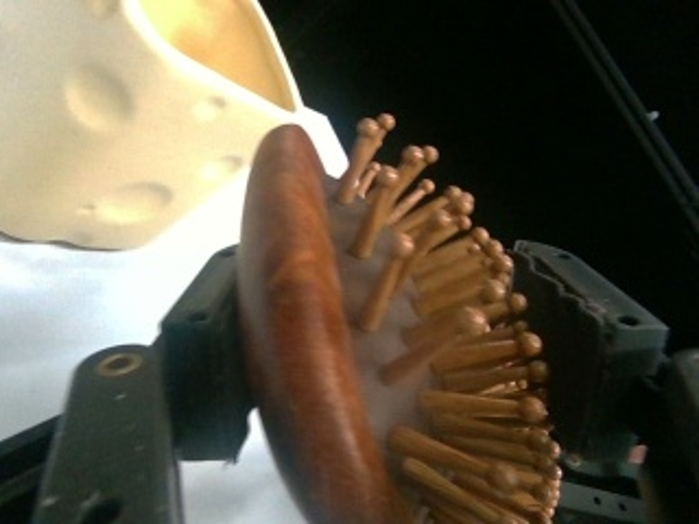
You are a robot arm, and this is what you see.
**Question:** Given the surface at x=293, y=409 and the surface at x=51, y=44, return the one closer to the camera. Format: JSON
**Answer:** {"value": "surface at x=293, y=409"}

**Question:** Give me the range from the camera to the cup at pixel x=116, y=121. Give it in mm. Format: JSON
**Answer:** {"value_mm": 142}

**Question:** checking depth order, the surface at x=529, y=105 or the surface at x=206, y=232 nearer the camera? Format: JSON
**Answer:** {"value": "surface at x=206, y=232"}

